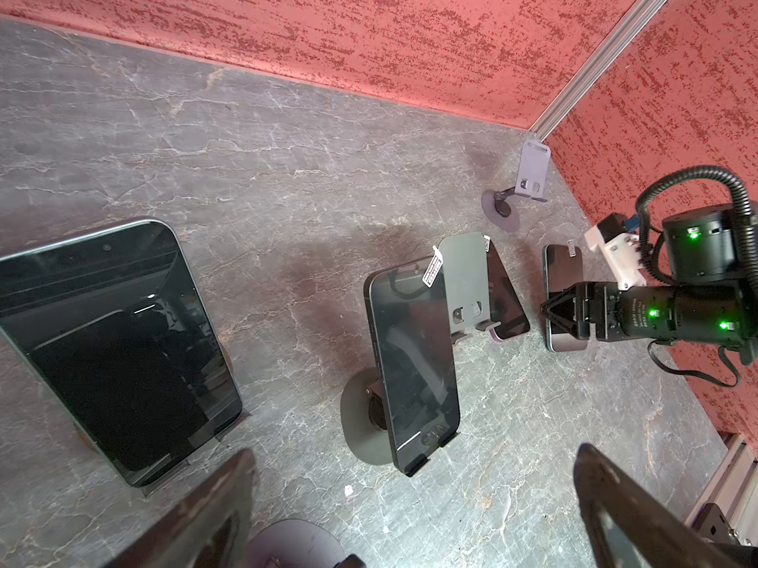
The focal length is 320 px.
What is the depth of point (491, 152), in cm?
64.6
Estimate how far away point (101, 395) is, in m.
0.165
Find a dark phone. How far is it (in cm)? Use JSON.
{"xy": [92, 302], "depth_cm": 15.1}
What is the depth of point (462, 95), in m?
0.649
